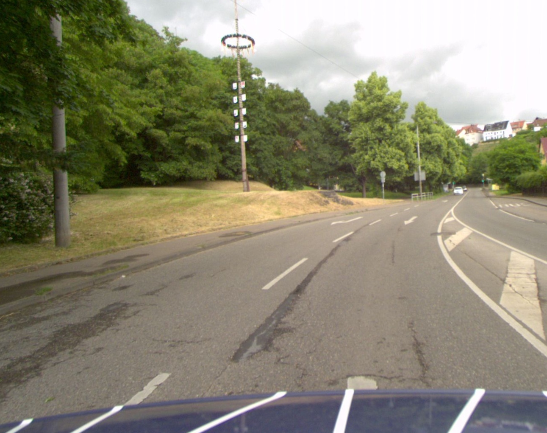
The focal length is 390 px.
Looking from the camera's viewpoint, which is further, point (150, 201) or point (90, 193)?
point (90, 193)

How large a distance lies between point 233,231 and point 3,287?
356 inches

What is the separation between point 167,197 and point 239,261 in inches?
775

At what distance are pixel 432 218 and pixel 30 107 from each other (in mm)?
17583

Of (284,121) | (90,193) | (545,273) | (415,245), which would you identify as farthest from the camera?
(284,121)

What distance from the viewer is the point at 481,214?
21131 millimetres

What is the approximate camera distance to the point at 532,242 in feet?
33.5

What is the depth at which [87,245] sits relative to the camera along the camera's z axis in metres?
12.8

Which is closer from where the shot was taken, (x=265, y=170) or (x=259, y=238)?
(x=259, y=238)

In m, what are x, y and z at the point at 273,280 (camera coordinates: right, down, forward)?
(0.09, 1.24, 7.75)

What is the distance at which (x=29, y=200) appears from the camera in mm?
12501

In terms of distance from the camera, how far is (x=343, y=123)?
6244 centimetres

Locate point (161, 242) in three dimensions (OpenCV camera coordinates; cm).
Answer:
(-344, 80, 1365)

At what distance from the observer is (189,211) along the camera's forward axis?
69.7ft

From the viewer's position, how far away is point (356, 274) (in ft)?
25.1

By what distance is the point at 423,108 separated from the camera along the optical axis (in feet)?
185

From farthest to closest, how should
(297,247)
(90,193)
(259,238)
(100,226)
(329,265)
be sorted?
(90,193) > (100,226) > (259,238) > (297,247) > (329,265)

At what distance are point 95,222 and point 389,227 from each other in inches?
477

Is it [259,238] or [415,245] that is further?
[259,238]

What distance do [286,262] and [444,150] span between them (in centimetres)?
5308

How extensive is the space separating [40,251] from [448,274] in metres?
10.7

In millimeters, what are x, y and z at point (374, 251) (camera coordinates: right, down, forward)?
(2877, 966, 10481)

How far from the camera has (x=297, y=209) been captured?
25.6m
